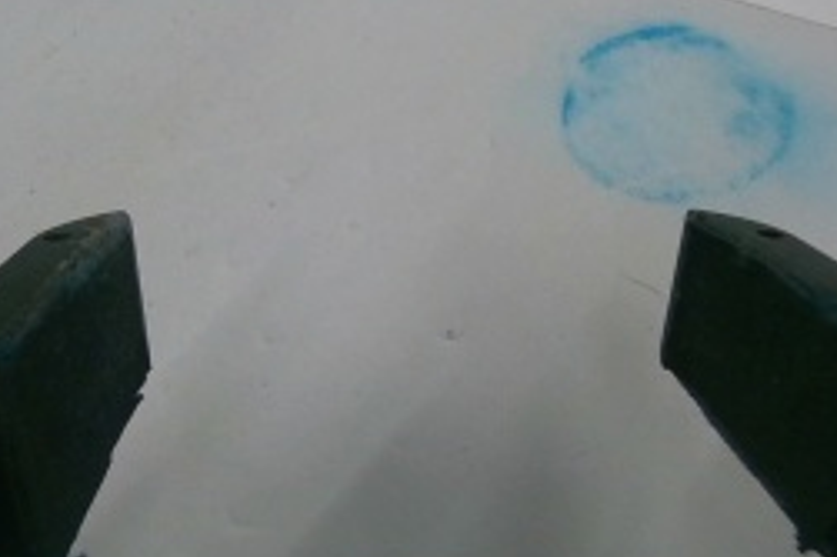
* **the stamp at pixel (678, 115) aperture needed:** 46 millimetres
